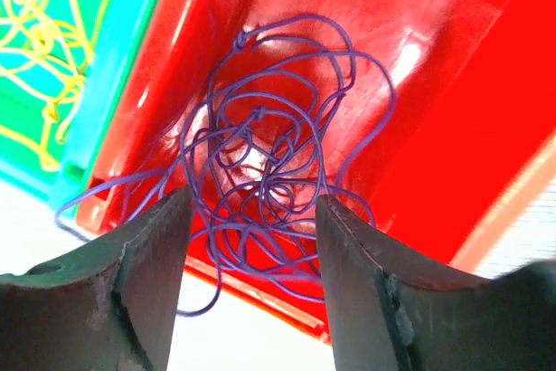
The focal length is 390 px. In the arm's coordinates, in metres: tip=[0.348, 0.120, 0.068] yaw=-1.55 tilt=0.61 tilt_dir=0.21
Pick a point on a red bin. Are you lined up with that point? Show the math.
Red bin: pixel (453, 72)
Going straight down, the gripper lands at: (264, 167)
Gap right in the image ≈ 0.084 m
Gap up in the image ≈ 0.045 m
Image right, in the arm's axes = (cos(yaw), sin(yaw)) = (cos(-1.55), sin(-1.55)) = (0.021, -1.000)
Image up, in the arm's axes = (-sin(yaw), cos(yaw)) = (1.000, 0.021)
Move = gap right · image right + gap up · image up = 0.084 · (0.021, -1.000) + 0.045 · (1.000, 0.021) = (0.047, -0.083) m
New position = tip + move = (0.348, 0.120) + (0.047, -0.083) = (0.395, 0.037) m
Length of the move = √(0.047² + (-0.083)²) = 0.095 m
Lined up (within 0.02 m)? 0.095 ≥ 0.02, so no
